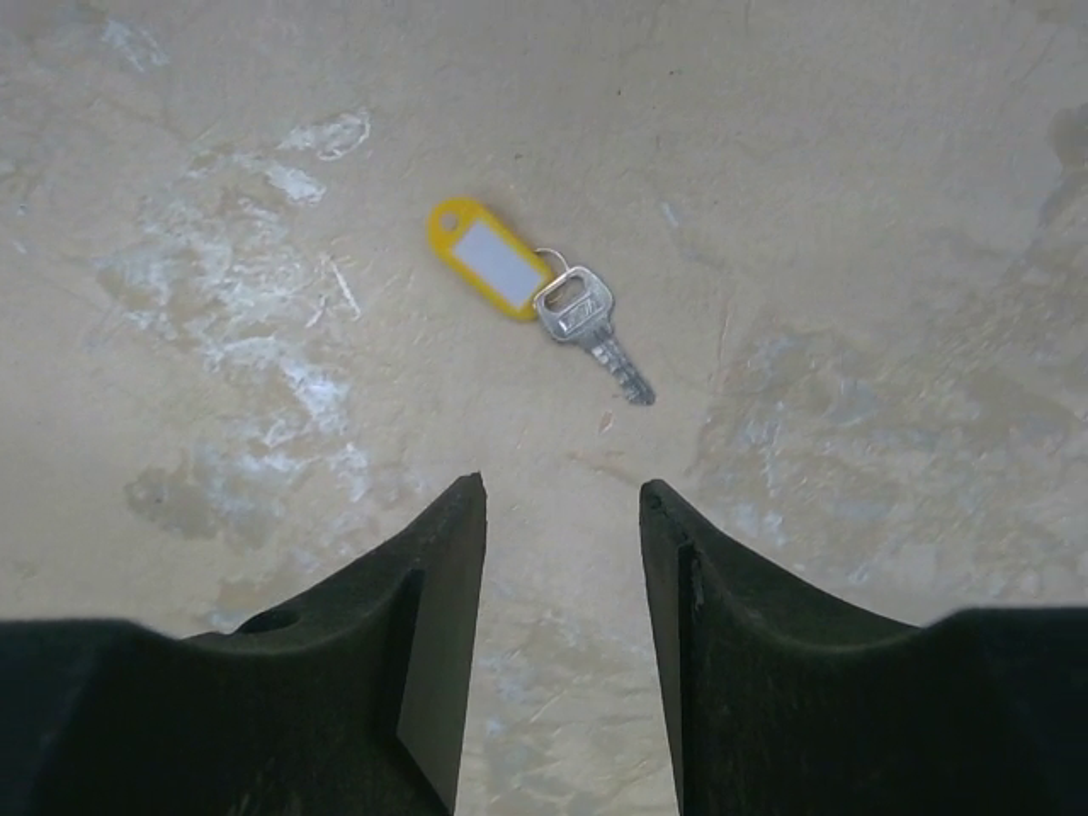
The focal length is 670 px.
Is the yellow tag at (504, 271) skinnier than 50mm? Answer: Yes
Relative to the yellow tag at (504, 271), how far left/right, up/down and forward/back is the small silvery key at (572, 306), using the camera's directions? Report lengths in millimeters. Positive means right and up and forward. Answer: 23, -11, 6
